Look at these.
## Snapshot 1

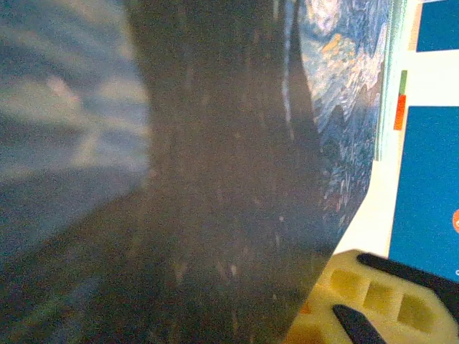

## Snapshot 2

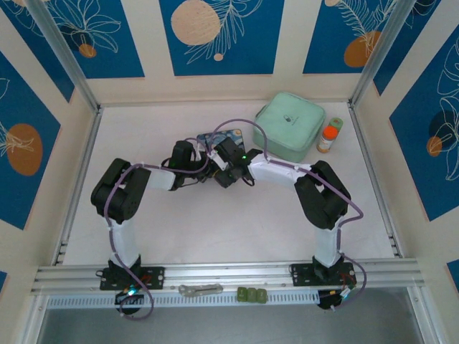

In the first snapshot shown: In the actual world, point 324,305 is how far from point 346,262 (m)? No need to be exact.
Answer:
0.05
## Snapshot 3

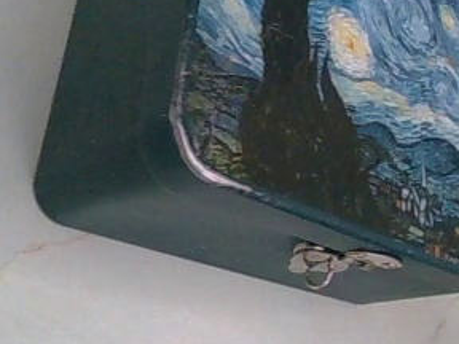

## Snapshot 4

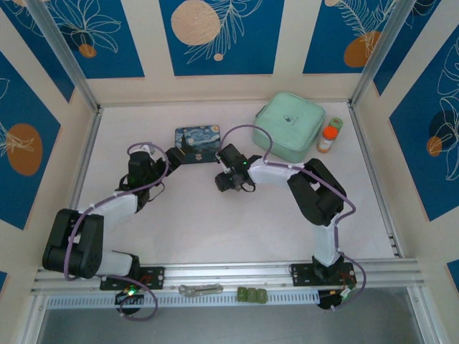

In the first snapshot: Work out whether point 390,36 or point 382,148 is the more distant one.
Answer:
point 382,148
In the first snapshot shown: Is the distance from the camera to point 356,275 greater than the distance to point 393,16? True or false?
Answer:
False
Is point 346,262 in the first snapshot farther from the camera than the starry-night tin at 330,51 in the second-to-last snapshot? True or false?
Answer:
False
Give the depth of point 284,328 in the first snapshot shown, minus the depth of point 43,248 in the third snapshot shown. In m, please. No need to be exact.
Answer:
-0.13
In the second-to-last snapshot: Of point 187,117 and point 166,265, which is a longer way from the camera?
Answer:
point 166,265
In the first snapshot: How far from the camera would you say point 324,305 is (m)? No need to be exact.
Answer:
0.06
